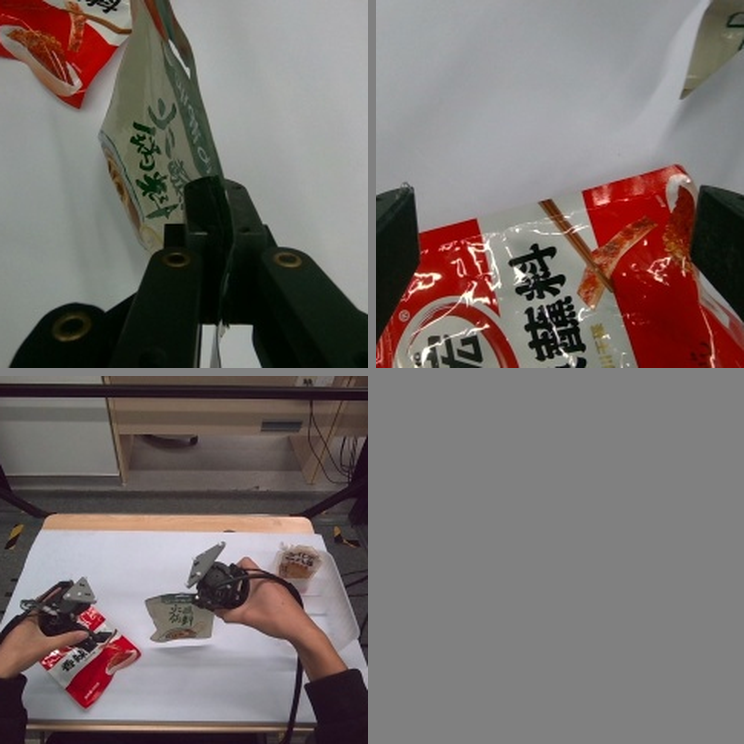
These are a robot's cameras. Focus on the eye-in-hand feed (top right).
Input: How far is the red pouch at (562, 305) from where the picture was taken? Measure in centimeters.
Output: Depth: 16.4 centimeters.
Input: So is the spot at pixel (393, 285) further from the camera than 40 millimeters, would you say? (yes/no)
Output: Yes
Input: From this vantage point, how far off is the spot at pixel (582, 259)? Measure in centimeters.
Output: Approximately 16.6 centimeters.
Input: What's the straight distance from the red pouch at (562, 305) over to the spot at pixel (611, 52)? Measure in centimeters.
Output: My estimate is 16.1 centimeters.
